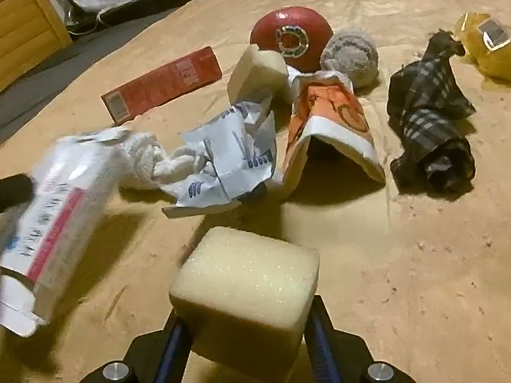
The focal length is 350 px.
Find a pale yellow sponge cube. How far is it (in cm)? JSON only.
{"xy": [246, 284], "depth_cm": 9.6}
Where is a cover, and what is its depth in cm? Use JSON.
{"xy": [502, 256], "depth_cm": 12.9}
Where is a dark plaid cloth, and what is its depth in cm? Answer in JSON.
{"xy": [429, 116], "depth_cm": 17.6}
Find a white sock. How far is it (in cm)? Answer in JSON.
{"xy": [148, 161], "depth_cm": 22.7}
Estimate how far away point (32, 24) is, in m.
1.335
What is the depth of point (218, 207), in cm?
16.9
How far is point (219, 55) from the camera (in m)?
0.469
